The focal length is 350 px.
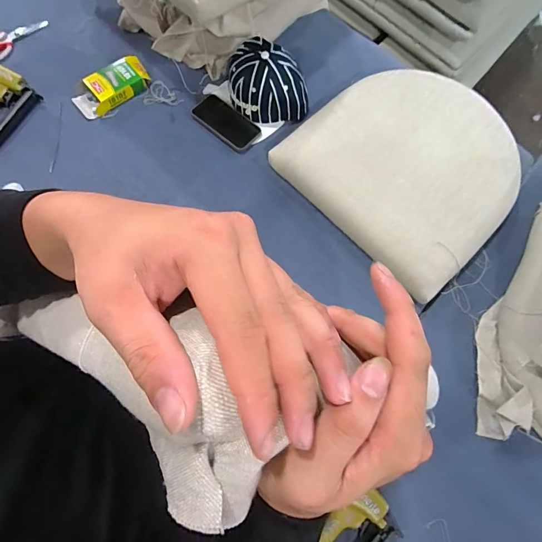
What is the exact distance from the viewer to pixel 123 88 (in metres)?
0.812

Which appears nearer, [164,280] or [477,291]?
[164,280]

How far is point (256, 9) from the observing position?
798 mm

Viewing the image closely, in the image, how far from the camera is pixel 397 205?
72.3 centimetres

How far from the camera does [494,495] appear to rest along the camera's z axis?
64.3cm

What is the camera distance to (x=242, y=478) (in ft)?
0.527

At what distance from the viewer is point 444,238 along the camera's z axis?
2.289 ft

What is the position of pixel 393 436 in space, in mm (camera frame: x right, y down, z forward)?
(58, 78, 166)

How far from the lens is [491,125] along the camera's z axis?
0.772 m

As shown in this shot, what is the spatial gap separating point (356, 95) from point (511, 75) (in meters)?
1.857

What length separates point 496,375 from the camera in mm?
675

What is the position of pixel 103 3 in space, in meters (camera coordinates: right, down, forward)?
(-0.433, -0.692, 0.915)

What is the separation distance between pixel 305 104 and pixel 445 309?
0.553 meters

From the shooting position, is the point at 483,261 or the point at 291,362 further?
the point at 483,261

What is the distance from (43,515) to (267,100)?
789 mm

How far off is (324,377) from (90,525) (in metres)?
0.238

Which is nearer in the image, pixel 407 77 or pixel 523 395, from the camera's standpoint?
pixel 523 395

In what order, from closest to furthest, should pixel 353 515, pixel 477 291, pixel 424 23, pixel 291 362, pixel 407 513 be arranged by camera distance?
pixel 291 362 < pixel 353 515 < pixel 407 513 < pixel 477 291 < pixel 424 23

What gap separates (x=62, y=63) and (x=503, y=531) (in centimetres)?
135.5

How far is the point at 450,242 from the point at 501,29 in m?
1.147

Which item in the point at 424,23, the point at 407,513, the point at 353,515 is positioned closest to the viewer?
the point at 353,515

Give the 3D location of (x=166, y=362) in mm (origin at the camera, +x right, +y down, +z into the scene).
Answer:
(-41, 36, 139)

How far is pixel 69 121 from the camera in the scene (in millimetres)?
831
